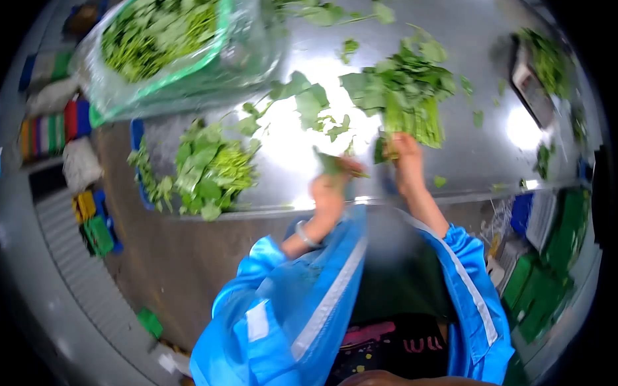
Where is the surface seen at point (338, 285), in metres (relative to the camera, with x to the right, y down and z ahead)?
(0.036, 0.110, 0.225)

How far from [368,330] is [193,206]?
2.000 ft

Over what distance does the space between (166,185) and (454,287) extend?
951 mm

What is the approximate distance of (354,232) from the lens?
32.7cm

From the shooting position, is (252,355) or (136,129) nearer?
(252,355)

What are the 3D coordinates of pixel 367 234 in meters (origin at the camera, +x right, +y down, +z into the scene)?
(0.095, 0.067, 0.317)

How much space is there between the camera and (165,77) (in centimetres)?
29.3

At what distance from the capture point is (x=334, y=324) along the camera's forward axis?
0.593 feet

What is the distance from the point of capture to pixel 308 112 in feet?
1.812

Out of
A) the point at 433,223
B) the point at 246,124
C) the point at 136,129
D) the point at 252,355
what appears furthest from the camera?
the point at 136,129

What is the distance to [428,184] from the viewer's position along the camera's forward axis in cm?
56.5

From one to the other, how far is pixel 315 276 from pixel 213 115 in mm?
622

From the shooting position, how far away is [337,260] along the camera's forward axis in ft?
0.865

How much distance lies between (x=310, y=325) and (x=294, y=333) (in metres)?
0.019

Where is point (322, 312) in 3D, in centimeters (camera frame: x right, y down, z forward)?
(1.7, 12.8, 19.1)

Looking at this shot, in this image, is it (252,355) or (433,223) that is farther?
(433,223)

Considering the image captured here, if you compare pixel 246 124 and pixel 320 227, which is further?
pixel 246 124

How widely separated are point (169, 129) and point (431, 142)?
0.922 metres

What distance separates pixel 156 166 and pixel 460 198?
1.195 metres

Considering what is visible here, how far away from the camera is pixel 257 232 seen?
5.426 ft

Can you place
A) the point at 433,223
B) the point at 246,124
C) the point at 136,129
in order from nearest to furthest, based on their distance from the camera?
the point at 433,223 < the point at 246,124 < the point at 136,129

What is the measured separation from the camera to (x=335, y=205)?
35.7cm

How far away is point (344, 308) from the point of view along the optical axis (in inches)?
7.78
